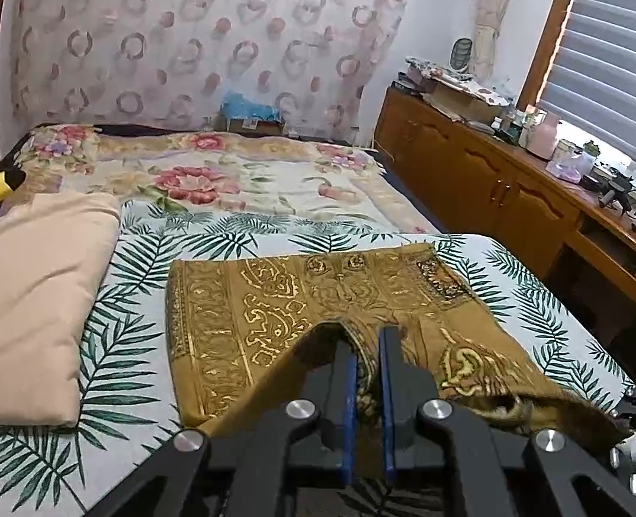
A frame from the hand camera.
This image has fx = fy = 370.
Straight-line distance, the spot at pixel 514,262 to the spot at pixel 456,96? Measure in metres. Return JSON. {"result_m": 1.50}
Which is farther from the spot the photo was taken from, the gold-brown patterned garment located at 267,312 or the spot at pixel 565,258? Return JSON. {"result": "spot at pixel 565,258"}
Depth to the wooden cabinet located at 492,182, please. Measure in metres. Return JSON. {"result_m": 1.50}
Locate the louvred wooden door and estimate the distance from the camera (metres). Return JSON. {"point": null, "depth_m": null}
